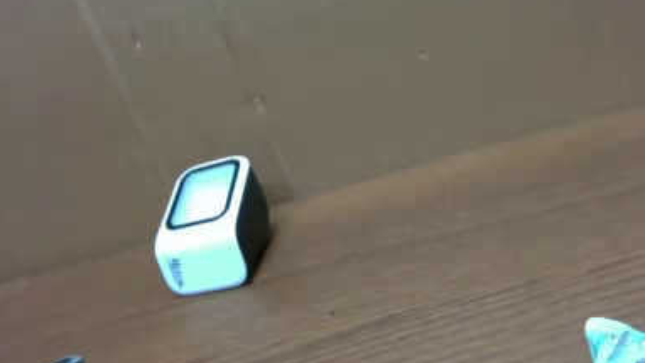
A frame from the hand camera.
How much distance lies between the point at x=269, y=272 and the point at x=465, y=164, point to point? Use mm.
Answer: 238
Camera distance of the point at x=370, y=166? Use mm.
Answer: 640
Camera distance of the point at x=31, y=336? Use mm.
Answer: 594
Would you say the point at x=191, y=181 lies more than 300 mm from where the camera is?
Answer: yes
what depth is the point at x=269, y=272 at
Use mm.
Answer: 533
